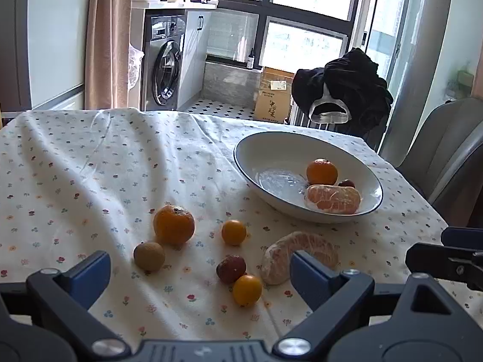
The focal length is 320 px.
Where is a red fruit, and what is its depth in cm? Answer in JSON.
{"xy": [231, 269], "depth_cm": 26.2}
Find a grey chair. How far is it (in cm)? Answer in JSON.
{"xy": [452, 151], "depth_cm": 91.5}
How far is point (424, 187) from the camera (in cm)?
104.9
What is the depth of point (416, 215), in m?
0.40
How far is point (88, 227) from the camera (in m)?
0.30
